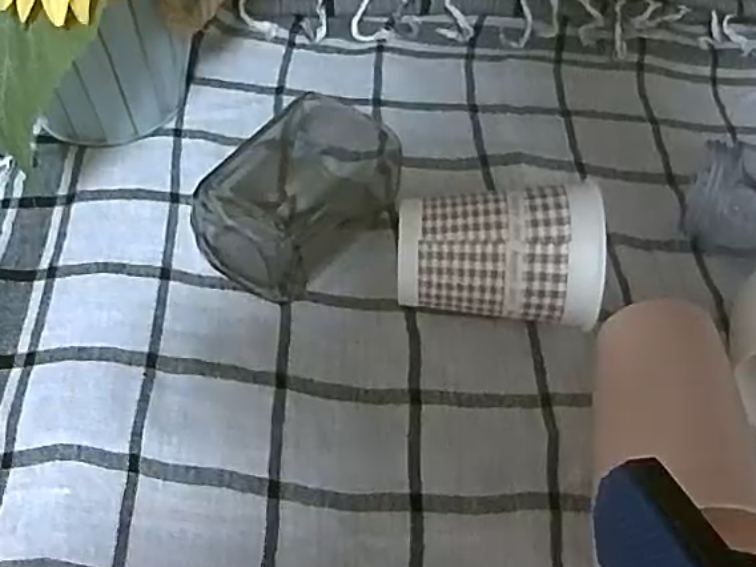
### Pulling a string tight with the brown-checked paper cup at [498, 250] as the anchor and the pink cup at [672, 409] as the far end, which way does it stretch in the image, left or right?
right

### An instruction says 'move ___ from the sunflower vase at [123, 72] to reach the pink cup at [672, 409]' in the camera's view. Which word would make it wrong, right or left?
left

### Sweeping a vertical line from the image's left edge toward its right, would it reach the brown-checked paper cup at [498, 250] before the sunflower vase at [123, 72]?
no

### Would the sunflower vase at [123, 72] take up more of the picture if it were relocated to the pink cup at [672, 409]'s position?
yes

### Going from the bottom of the image toward the top, which do you get to later: the pink cup at [672, 409] or the brown-checked paper cup at [498, 250]?
the brown-checked paper cup

